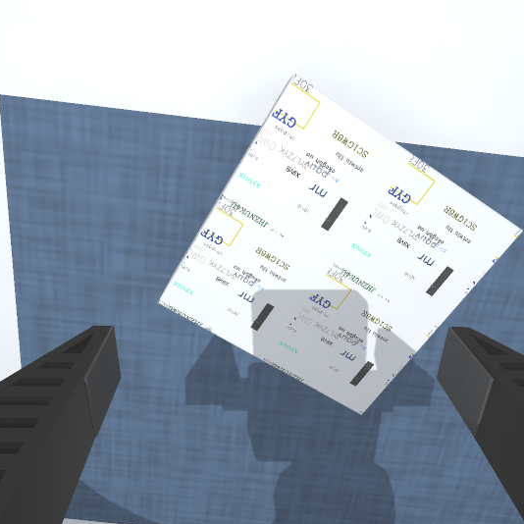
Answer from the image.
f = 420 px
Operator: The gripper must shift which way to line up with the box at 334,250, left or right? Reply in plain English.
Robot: Compared with the jaws, the box at 334,250 is off to the right.
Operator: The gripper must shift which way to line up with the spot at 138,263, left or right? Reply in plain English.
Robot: Compared with the jaws, the spot at 138,263 is off to the left.
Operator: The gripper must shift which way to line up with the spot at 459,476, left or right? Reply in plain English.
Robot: Compared with the jaws, the spot at 459,476 is off to the right.
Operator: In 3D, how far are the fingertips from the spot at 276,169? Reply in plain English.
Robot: The spot at 276,169 lies roughly 112 millimetres from the fingertips.
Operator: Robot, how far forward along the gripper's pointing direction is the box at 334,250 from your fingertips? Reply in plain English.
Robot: The remaining forward travel before the fingers are even with the box at 334,250 is 104 millimetres.
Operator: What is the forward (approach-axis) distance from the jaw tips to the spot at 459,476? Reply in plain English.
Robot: Only counting the approach direction, the spot at 459,476 is forward of the fingertip plane by 134 millimetres.
